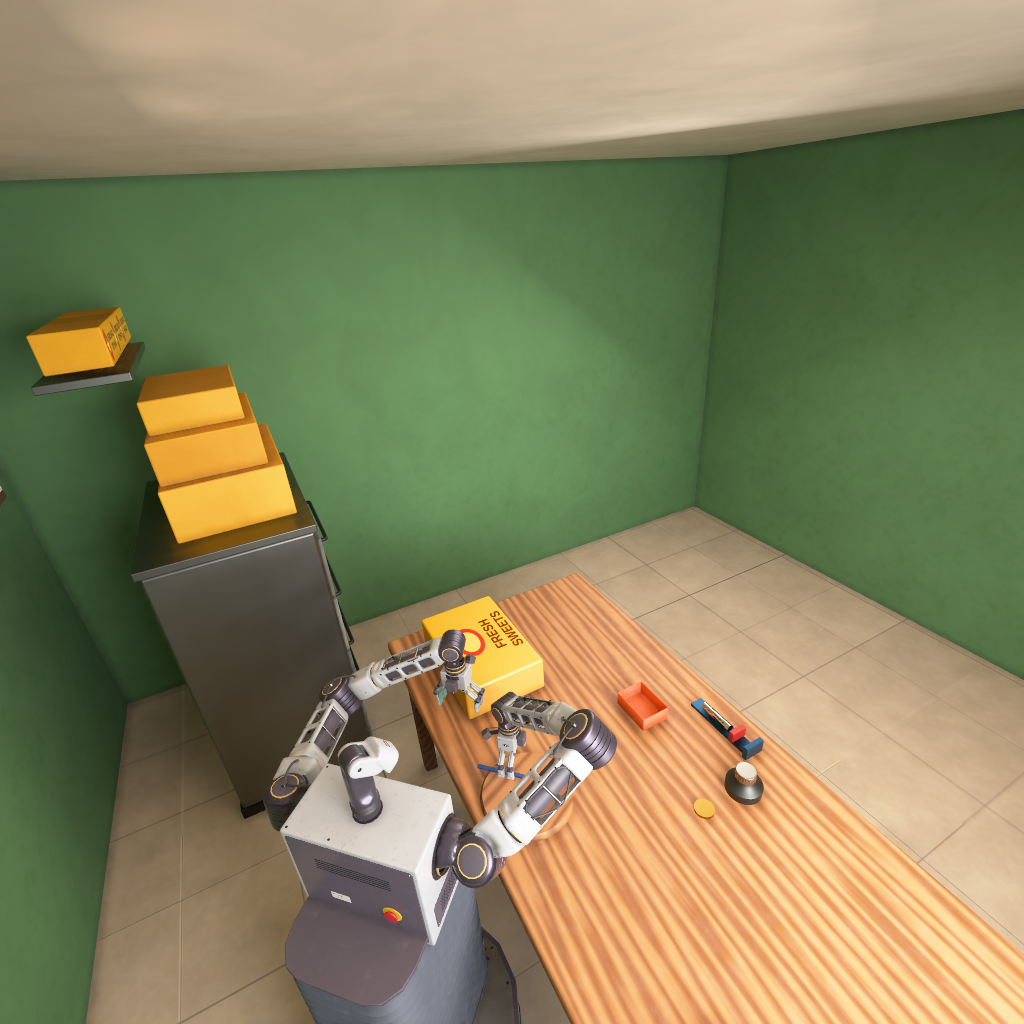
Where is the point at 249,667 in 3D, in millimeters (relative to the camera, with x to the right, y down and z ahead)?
(-1088, 644, 2314)

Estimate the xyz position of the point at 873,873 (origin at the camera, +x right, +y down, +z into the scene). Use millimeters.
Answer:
(965, 965, 1492)

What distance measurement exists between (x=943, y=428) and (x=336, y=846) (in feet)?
11.401

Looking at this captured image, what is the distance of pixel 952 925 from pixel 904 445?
261.1cm

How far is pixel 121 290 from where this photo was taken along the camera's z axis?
2.540m

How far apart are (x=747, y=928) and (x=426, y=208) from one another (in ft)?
10.780

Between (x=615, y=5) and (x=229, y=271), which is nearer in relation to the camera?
(x=615, y=5)

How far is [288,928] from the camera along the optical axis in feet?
7.149

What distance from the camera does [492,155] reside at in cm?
267.3

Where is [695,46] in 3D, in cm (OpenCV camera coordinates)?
(34.5, -87.6, 105.1)

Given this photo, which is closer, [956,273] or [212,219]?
[212,219]

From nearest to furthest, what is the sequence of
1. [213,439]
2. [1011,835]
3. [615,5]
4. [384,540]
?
[615,5], [213,439], [1011,835], [384,540]

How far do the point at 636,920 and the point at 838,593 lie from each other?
303.6cm

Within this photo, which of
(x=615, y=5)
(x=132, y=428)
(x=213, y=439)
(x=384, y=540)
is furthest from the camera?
(x=384, y=540)

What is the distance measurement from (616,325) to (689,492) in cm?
172.5

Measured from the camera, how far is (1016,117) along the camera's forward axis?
243.9 centimetres

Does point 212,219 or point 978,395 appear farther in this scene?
point 978,395

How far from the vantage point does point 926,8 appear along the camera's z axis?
3.046ft

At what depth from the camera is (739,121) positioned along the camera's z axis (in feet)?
7.009

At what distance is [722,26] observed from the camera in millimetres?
942

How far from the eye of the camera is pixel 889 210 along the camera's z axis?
9.755ft

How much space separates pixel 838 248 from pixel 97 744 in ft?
15.689

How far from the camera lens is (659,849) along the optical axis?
1.585 m
